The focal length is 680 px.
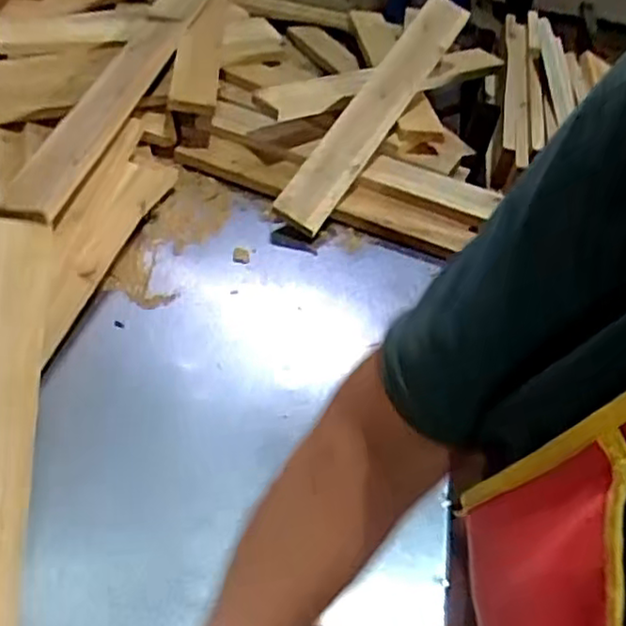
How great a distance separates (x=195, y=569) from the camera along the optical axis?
0.61m

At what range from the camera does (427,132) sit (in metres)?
1.11

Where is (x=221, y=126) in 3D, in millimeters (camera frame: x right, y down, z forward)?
(-146, -296, 1099)

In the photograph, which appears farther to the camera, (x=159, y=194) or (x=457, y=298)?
(x=159, y=194)

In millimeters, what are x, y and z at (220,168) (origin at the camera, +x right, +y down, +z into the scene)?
(-143, -221, 1062)

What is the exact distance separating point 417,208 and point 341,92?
229 millimetres

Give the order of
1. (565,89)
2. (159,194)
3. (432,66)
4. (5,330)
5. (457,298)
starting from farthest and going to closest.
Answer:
(565,89)
(432,66)
(159,194)
(5,330)
(457,298)

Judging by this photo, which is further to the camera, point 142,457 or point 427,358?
point 142,457

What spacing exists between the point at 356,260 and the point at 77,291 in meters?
0.37

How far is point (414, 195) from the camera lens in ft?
3.34

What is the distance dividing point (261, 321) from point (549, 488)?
61.1 cm

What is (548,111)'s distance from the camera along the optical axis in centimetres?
125.9

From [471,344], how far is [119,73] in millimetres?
849

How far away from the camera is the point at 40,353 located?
29.65 inches

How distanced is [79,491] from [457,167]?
29.56 inches

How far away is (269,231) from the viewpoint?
0.98 m

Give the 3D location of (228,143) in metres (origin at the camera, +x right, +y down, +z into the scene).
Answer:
(-0.132, -0.266, 1.087)

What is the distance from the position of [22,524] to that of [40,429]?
113 mm

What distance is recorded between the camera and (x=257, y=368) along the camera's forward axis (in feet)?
2.62

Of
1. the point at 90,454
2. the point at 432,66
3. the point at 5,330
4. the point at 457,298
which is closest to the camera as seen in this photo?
the point at 457,298

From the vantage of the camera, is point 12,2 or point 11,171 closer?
point 11,171

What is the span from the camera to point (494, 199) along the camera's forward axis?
105.0cm

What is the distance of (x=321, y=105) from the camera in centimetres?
106.6
